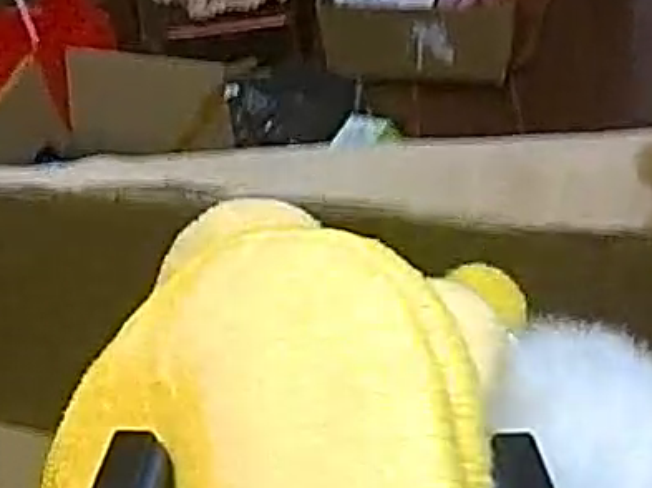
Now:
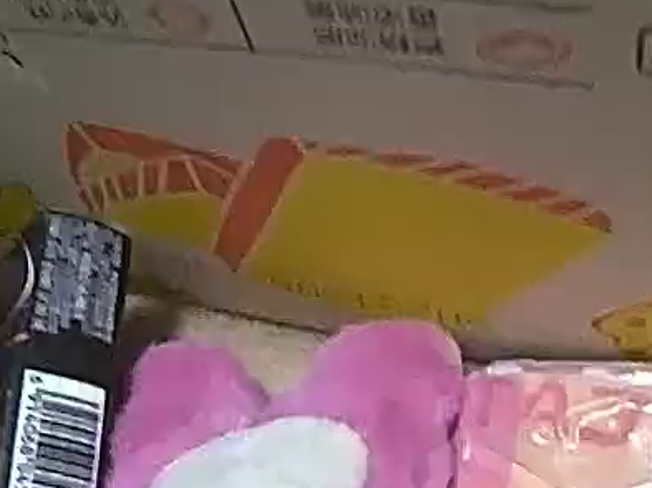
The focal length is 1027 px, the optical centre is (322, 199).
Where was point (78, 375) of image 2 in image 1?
out of view
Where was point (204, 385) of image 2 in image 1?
out of view
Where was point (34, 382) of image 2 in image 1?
out of view
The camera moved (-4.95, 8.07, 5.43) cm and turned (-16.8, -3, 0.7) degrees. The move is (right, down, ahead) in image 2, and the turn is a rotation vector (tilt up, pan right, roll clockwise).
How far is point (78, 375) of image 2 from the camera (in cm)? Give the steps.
In image 1: out of view, so can't triangulate
Depth ≈ 16.6 cm
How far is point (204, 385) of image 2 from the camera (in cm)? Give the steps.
In image 1: out of view, so can't triangulate
Depth ≈ 17.3 cm
